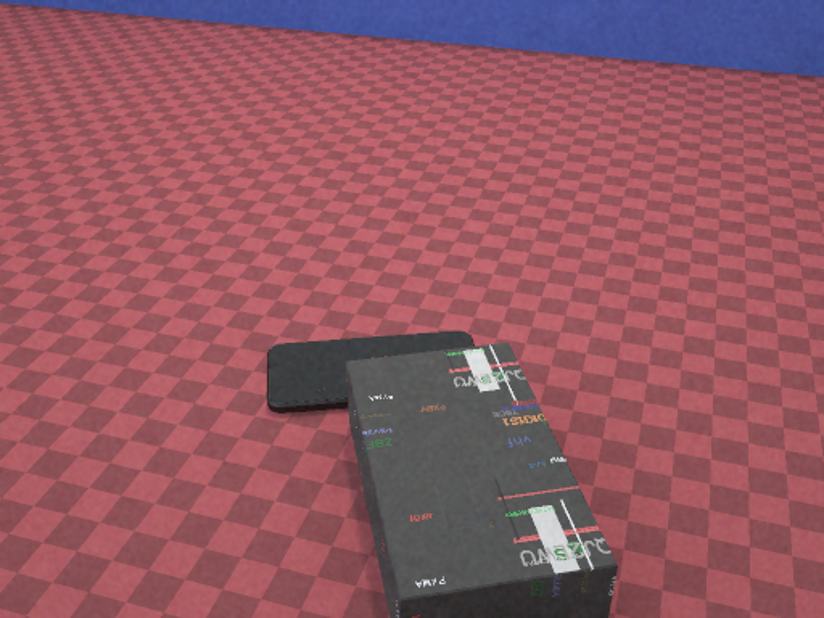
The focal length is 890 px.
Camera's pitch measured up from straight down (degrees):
57
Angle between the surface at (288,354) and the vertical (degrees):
90
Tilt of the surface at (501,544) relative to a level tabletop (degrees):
0
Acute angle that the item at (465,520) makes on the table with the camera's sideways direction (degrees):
79
